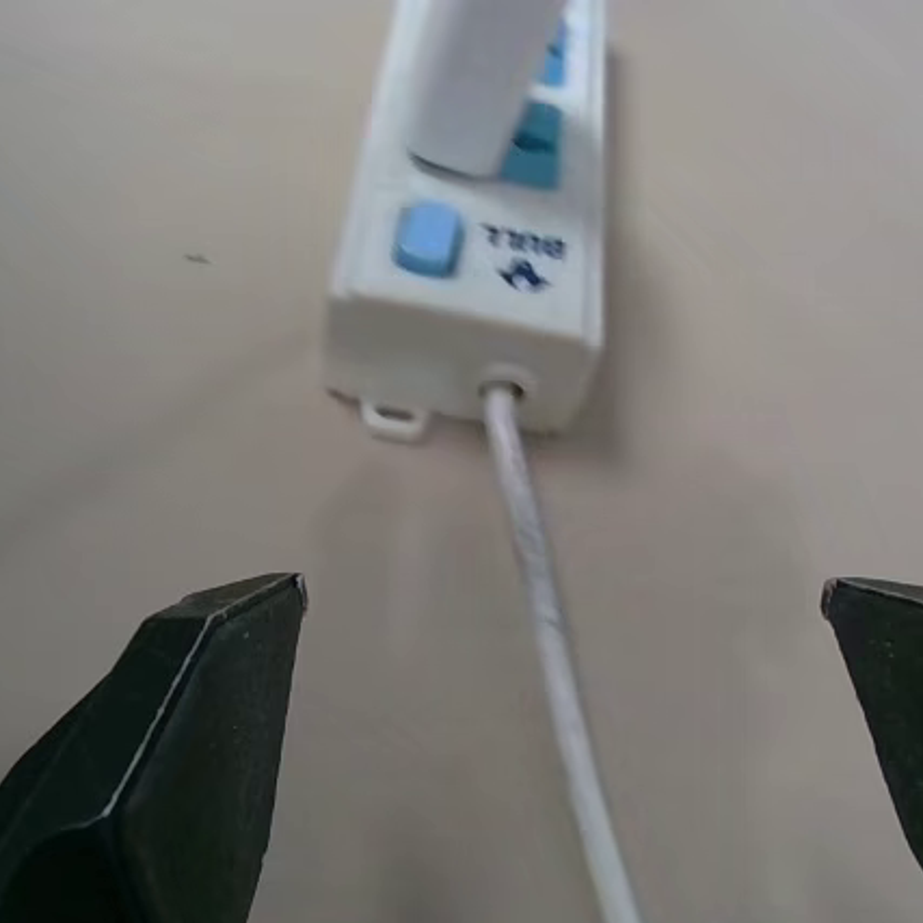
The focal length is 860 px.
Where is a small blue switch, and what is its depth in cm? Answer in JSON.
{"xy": [426, 234], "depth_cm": 17.8}
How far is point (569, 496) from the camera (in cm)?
20.1
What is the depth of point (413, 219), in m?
0.180
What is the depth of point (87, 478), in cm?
17.6
